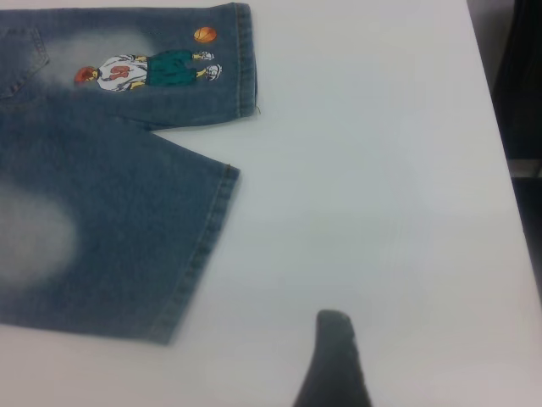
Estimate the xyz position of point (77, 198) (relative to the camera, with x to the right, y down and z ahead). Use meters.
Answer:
(-0.183, -0.009, 0.501)

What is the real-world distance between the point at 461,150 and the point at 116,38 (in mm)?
403

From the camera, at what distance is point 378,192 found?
0.476 m

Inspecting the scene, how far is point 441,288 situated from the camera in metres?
0.423

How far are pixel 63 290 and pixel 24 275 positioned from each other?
0.043 m

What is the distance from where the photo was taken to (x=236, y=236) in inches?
18.41

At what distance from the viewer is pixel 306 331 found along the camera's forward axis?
0.417 metres

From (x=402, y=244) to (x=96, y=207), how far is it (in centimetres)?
28.6

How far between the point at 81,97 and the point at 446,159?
1.257ft

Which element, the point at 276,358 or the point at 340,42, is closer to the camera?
the point at 276,358

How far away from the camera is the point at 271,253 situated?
456 mm

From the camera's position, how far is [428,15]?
590 millimetres

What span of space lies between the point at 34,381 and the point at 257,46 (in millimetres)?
407

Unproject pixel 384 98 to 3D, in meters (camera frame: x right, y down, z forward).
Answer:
(0.122, -0.112, 0.531)

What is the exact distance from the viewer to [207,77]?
56.2cm

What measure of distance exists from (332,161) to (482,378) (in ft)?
0.743

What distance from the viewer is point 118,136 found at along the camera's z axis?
0.529 metres

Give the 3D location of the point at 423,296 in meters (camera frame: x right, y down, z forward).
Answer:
(0.128, 0.072, 0.421)

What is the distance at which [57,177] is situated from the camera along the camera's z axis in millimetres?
515

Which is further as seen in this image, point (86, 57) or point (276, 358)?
point (86, 57)

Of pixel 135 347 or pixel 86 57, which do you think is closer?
pixel 135 347
